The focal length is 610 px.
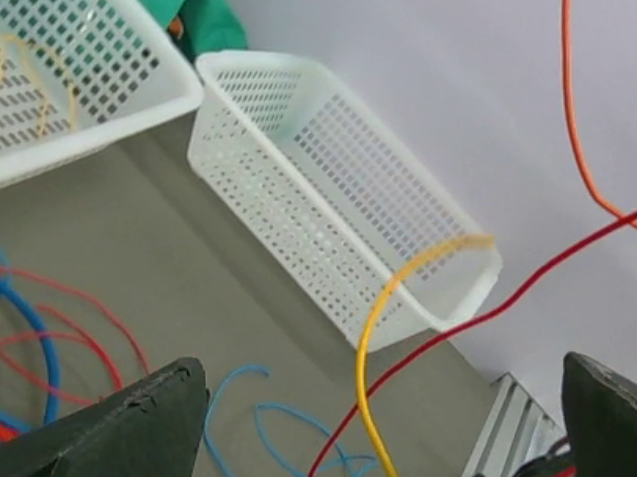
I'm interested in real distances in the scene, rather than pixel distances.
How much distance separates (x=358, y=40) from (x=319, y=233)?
313 millimetres

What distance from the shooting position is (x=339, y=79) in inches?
30.94

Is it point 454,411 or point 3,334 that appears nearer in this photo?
point 3,334

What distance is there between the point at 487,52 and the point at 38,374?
0.565 m

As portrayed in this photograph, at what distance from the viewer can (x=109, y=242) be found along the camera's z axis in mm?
508

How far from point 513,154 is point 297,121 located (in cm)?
27.2

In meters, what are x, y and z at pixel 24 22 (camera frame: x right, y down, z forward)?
(-0.245, -0.179, 0.553)

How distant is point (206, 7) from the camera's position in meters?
0.692

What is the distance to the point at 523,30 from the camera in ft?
2.234

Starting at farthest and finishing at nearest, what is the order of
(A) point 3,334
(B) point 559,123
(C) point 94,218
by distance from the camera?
(B) point 559,123 > (C) point 94,218 > (A) point 3,334

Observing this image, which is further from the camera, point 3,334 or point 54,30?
point 54,30

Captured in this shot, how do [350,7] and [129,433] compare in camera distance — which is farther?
[350,7]

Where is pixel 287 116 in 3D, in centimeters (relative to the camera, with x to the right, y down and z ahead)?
(-3.6, -15.0, 78.7)

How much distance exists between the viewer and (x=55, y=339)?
41.9cm

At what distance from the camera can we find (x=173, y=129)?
67.7cm

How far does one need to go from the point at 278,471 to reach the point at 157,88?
32.9 centimetres

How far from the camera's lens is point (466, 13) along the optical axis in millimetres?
703

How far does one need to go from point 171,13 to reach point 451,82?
0.316 metres

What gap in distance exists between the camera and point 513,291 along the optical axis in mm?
749

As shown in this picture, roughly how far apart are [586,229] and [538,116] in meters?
0.143

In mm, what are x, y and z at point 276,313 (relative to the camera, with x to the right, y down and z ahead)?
(-38, 70, 576)

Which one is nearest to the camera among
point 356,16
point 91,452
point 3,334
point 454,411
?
point 91,452

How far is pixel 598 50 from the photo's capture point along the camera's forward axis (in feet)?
2.136
